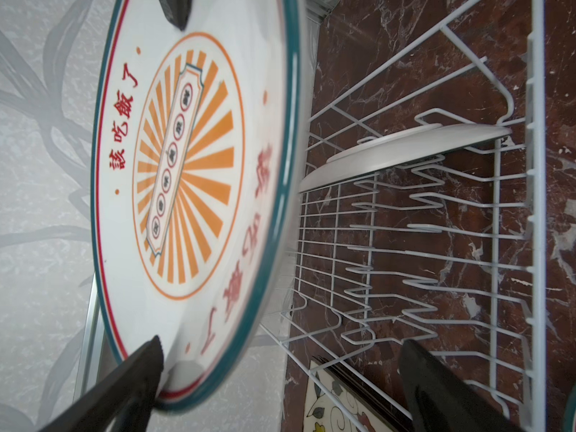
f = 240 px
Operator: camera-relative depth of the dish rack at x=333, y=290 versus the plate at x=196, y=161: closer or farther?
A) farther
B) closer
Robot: A) farther
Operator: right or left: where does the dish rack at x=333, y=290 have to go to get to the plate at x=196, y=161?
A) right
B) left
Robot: B) left
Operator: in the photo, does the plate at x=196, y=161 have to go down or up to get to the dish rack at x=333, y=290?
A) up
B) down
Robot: B) down
